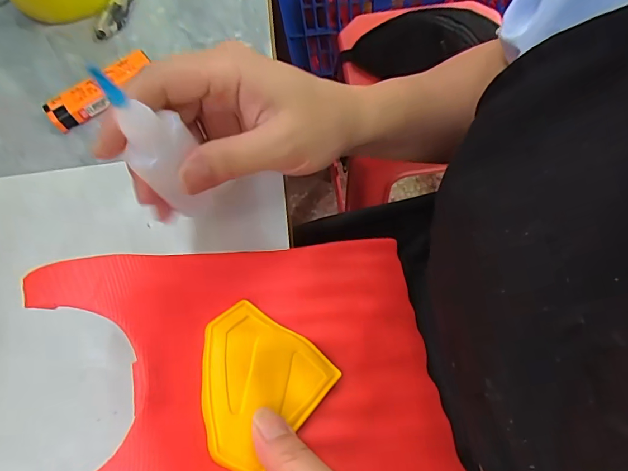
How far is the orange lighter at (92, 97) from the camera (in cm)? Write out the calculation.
Edges: (48, 119), (150, 60)
Actual span: about 8.5 cm
Span in the image = sqrt((150 - 48)^2 + (119 - 60)^2) = 118 px
Focal length: about 400 px
Distance = focal length * actual span / span in the image = 400 * 8.5 / 118 = 28.8 cm
